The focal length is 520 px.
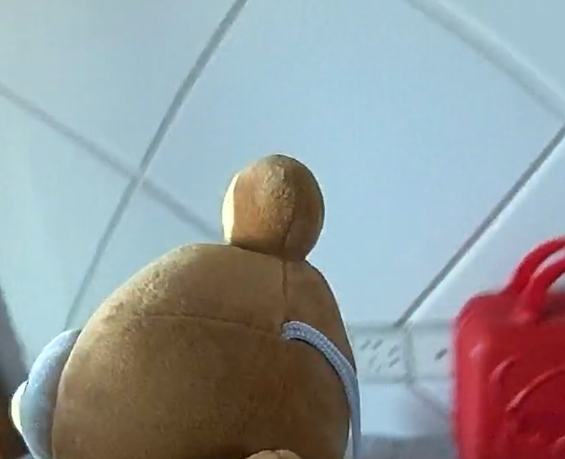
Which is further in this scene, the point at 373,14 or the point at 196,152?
the point at 196,152

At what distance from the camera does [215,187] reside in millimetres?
715

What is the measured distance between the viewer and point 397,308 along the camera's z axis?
0.68m

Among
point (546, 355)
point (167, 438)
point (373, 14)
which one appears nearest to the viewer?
point (167, 438)

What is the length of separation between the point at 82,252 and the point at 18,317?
0.698ft

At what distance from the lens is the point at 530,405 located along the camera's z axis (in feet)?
1.57

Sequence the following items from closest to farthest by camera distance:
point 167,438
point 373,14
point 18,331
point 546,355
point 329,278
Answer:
1. point 167,438
2. point 546,355
3. point 373,14
4. point 329,278
5. point 18,331

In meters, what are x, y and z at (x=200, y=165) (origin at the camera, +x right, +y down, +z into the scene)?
(-0.111, -0.091, 0.714)

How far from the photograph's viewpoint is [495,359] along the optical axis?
1.610 ft

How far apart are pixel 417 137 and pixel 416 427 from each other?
1.339 ft

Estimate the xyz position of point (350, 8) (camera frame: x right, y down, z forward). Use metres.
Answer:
(0.086, -0.288, 0.618)

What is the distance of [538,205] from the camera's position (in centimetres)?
60.2

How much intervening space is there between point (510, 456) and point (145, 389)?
519 mm

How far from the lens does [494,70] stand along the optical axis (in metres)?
0.59

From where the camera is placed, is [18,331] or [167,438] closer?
[167,438]

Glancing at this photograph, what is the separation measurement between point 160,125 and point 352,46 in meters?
0.28

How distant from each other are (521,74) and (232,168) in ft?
1.30

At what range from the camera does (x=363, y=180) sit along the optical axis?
65.9 cm

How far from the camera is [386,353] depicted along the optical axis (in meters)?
0.69

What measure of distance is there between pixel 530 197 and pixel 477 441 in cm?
30.7

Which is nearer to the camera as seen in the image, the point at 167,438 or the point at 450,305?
the point at 167,438

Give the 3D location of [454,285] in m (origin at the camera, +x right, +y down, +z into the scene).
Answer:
(0.224, 0.066, 0.651)

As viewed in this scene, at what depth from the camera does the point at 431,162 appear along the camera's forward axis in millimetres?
632
